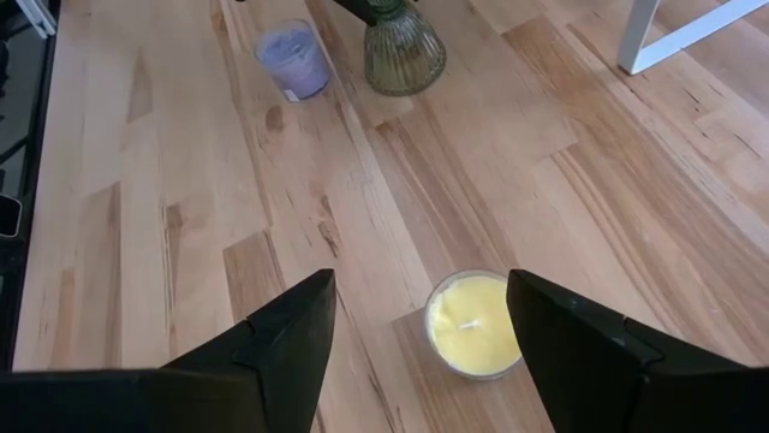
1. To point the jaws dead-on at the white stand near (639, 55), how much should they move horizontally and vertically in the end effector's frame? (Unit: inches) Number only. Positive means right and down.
[6.3, -2.6]
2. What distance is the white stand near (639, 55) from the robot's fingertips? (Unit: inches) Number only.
10.3
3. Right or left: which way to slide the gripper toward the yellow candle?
right
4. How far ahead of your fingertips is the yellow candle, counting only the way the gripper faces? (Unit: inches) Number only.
2.5
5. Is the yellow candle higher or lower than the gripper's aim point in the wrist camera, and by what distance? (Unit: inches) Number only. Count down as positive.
2.4
